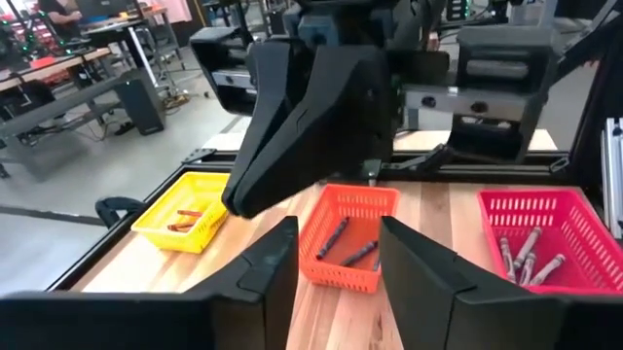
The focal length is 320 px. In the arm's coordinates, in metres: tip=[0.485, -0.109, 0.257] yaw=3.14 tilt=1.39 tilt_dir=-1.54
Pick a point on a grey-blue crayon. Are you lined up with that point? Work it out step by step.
Grey-blue crayon: at (338, 231)
Where the gripper would land if lowered straight down: below the picture
Error right in the picture ~ -0.013 m
Error up in the picture ~ 0.274 m
Picture right, in the arm's axes = (cos(yaw), sin(yaw)) = (cos(3.14), sin(3.14)) = (-1.000, 0.002)
Picture up, in the arm's axes = (-sin(yaw), cos(yaw)) = (-0.002, -1.000)
Move = error right * picture right + error up * picture up = -0.013 * (-1.000, 0.002) + 0.274 * (-0.002, -1.000) = (0.012, -0.274) m
New position = tip + move = (0.485, -0.109) + (0.012, -0.274) = (0.497, -0.383) m
Distance to move = sqrt(0.012**2 + (-0.274)**2) = 0.274 m
Lined up (within 0.02 m)? 0.274 >= 0.02, so no
